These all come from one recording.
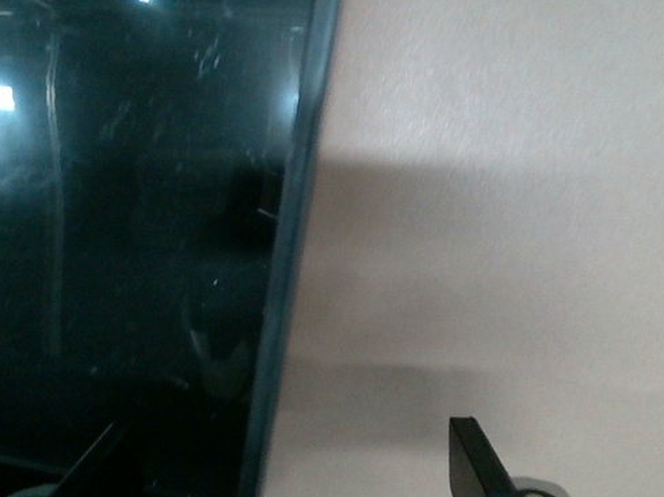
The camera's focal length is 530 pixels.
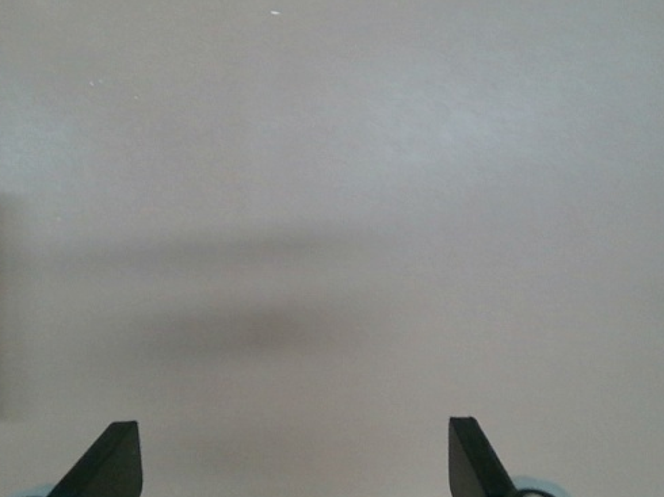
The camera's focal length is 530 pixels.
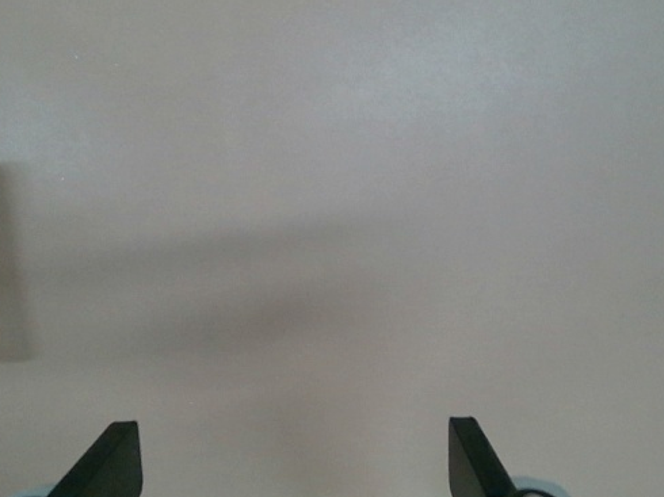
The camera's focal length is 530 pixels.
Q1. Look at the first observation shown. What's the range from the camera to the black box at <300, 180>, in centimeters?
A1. around 17.0 centimetres

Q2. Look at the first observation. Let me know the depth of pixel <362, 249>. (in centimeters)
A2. around 17.2 centimetres

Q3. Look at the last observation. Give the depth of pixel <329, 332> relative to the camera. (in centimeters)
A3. around 64.8 centimetres

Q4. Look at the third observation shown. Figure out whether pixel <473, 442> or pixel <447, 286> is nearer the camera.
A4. pixel <473, 442>

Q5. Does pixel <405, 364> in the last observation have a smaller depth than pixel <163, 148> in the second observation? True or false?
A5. false

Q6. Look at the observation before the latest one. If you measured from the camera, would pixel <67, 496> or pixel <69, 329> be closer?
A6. pixel <67, 496>

